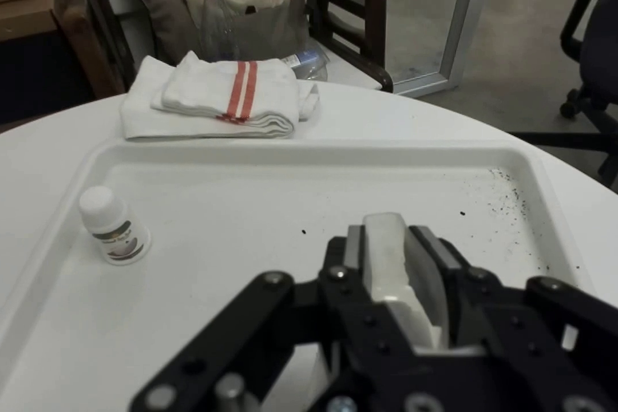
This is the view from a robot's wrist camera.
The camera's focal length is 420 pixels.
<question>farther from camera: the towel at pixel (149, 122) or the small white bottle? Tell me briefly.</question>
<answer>It would be the towel.</answer>
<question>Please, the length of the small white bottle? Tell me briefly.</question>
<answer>That's around 75mm.</answer>
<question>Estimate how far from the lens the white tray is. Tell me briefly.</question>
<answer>Somewhere near 421mm.</answer>
